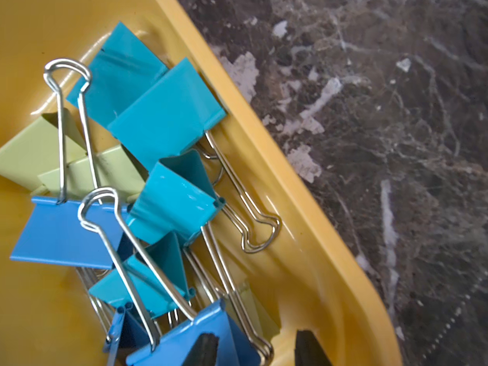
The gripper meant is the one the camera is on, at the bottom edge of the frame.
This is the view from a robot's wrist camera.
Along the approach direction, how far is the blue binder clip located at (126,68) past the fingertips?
3.9 inches

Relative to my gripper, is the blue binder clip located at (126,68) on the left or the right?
left

